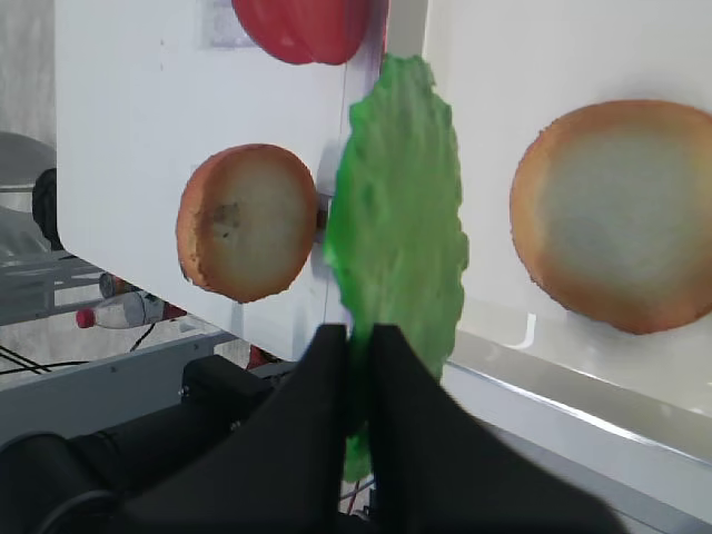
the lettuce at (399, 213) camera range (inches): 5.3
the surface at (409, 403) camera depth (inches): 3.3
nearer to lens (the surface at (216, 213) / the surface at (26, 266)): surface at (216, 213)
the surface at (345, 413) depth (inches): 4.3
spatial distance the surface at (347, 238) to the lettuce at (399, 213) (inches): 1.0
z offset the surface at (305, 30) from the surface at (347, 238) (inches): 6.0
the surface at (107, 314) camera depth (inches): 36.9
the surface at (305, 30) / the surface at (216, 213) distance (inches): 4.1
